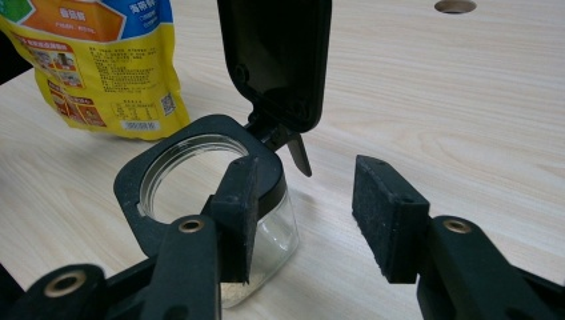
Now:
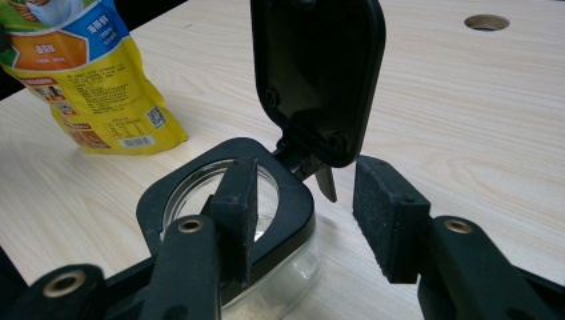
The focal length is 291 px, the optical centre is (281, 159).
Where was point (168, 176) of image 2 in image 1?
[144, 153]
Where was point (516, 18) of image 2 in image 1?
[483, 1]
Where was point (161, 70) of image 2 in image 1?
hidden
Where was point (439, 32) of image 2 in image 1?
[410, 16]
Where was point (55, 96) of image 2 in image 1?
moved
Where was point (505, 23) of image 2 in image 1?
[472, 6]
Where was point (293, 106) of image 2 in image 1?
[261, 80]
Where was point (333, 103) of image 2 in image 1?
[294, 69]
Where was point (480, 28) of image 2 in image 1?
[449, 12]
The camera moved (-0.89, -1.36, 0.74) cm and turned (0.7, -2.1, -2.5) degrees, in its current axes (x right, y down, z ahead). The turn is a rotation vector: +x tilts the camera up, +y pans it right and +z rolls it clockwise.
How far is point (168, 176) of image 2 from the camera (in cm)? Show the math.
Same point in image 1: (144, 153)
Lens distortion: small
With the camera's turn undone = (144, 153) rotated by (-0.7, 2.1, 2.5) degrees = (157, 151)
Disparity in y = 151 − 176 = -25 px
Pixels from centre = 151 − 159 = -8 px
Depth = (focal length × move down − pixels from centre × move ahead) ÷ disparity = (291 × (-1.36) − (-8) × 0.74) ÷ (-25) = (-395.76 − (-5.92)) ÷ (-25) = -389.84 ÷ (-25) = 15.6 cm
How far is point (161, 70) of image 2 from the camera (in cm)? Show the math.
Same point in image 1: hidden, so can't triangulate
Depth by eye ≈ 41.6 cm
